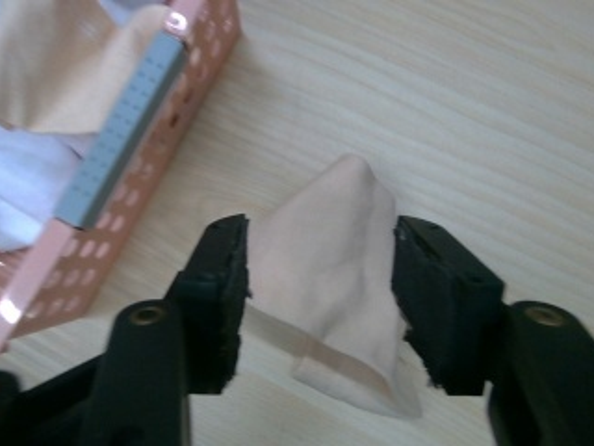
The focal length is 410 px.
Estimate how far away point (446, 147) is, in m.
0.23
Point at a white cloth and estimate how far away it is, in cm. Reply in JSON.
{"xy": [322, 242], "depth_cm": 20.4}
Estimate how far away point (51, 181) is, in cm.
21.3
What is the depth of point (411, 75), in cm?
23.0
